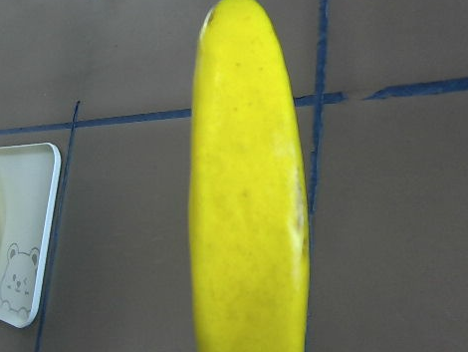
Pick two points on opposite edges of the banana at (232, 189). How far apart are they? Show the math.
True span ≈ 2.9 cm
Edge pixels: (190, 191), (304, 188)
Span in the image = sqrt((304 - 190)^2 + (191 - 188)^2) = 114 px
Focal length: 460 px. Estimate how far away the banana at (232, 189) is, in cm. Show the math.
Depth = focal length * true span / span in the image = 460 * 2.9 / 114 = 11.7 cm
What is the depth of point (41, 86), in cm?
77.9
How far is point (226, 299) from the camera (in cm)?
11.0
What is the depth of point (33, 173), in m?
0.731
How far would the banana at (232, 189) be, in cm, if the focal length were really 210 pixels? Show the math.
Depth = focal length * true span / span in the image = 210 * 2.9 / 114 = 5.3 cm
